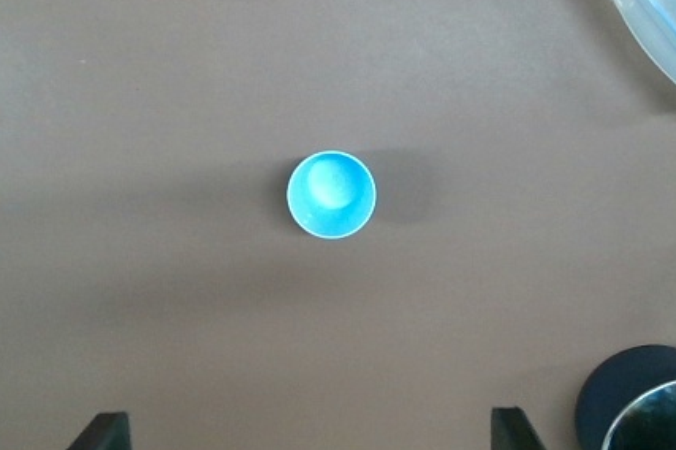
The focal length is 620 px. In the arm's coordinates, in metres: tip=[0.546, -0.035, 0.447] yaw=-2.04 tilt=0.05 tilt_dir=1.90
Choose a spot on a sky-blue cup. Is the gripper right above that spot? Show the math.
Sky-blue cup: pixel (330, 190)
Where the gripper would land: (355, 186)
Error right in the image ≈ -0.025 m
Error up in the image ≈ -0.005 m
Image right, in the arm's axes = (cos(yaw), sin(yaw)) = (cos(-2.04), sin(-2.04)) = (-0.452, -0.892)
Image up, in the arm's axes = (-sin(yaw), cos(yaw)) = (0.892, -0.452)
Move = error right * image right + error up * image up = -0.025 * (-0.452, -0.892) + (-0.005) * (0.892, -0.452) = (0.007, 0.025) m
Target = tip + move = (0.546, -0.035) + (0.007, 0.025) = (0.553, -0.010) m
Length of the move = sqrt(0.007^2 + 0.025^2) = 0.026 m
Lined up (within 0.02 m)? 0.026 >= 0.02, so no
